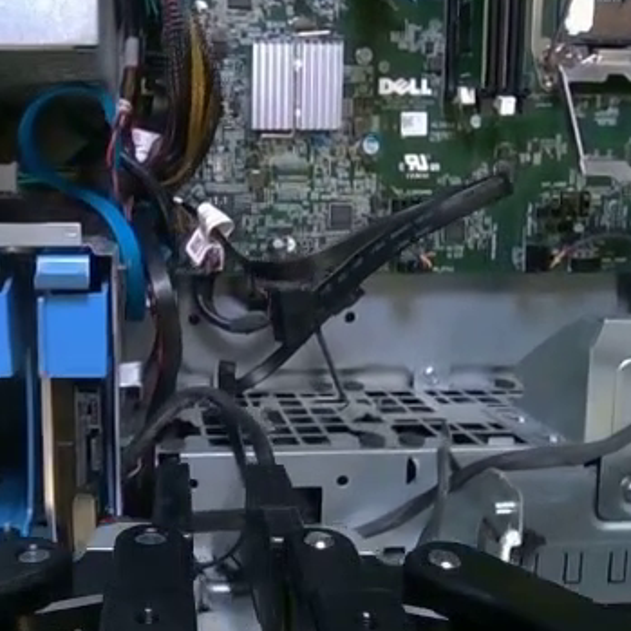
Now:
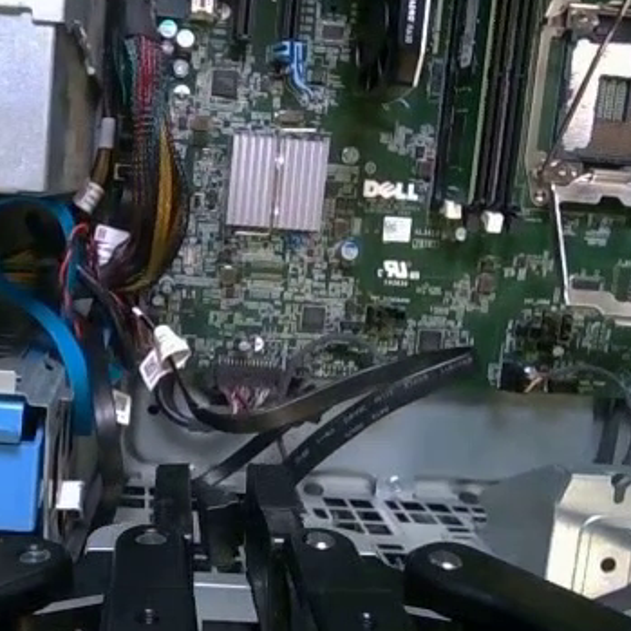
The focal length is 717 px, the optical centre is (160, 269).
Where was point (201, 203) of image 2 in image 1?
[226, 112]
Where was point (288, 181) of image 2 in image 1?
[307, 83]
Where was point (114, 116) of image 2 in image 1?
[137, 35]
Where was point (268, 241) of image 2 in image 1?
[292, 144]
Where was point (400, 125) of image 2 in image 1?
[409, 23]
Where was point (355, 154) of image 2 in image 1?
[368, 54]
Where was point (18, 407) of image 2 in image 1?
[85, 260]
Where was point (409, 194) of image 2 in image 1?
[423, 89]
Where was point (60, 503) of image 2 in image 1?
[120, 382]
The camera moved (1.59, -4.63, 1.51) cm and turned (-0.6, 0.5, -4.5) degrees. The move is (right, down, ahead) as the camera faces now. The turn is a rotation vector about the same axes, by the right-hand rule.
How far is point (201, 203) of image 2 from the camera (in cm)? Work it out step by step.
Match in image 1: (226, 112)
Lens distortion: small
Without the rotation = (226, 112) rotated by (0.6, -0.5, 4.5) degrees = (232, 110)
Shift in y = 110 - 203 = -93 px
Pixels from centre = 110 - 269 = -159 px
Depth = (focal length × move down - pixels from centre × move ahead) / shift = (717 × (-4.63) - (-159) × 1.51) / (-93) = (-3319.71 - (-240.09)) / (-93) = -3079.62 / (-93) = 33.1 cm
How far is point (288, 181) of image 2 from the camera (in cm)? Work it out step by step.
Match in image 1: (307, 83)
Lens distortion: small
Without the rotation = (307, 83) rotated by (0.6, -0.5, 4.5) degrees = (315, 87)
Shift in y = 87 - 181 = -94 px
Pixels from centre = 87 - 269 = -182 px
Depth = (focal length × move down - pixels from centre × move ahead) / shift = (717 × (-4.63) - (-182) × 1.51) / (-94) = (-3319.71 - (-274.82)) / (-94) = -3044.89 / (-94) = 32.4 cm
